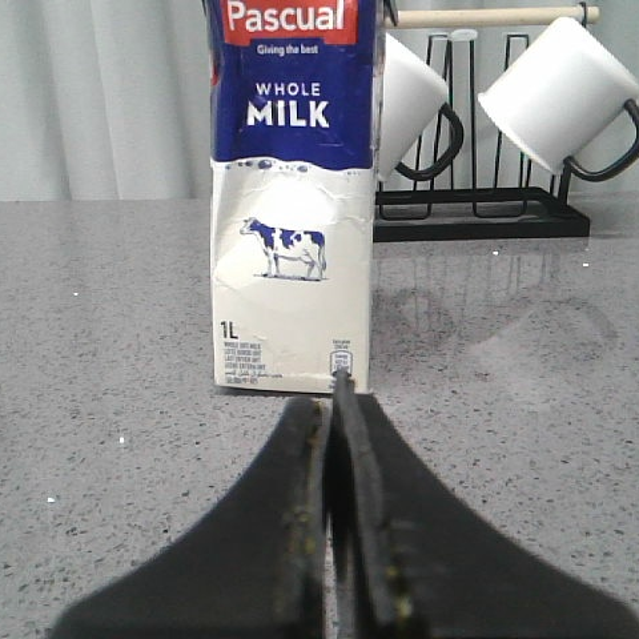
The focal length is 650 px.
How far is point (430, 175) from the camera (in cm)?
53.9
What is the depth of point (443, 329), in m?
0.39
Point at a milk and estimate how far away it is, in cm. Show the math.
Pixel: (294, 200)
Opposite edges: (212, 197), (374, 197)
Apparent size = 374 - 212 = 162 px
True size ≈ 7.1 cm
Depth = focal length × true size / apparent size = 650 × 7.1 / 162 = 28.5 cm
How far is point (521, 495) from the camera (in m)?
0.25
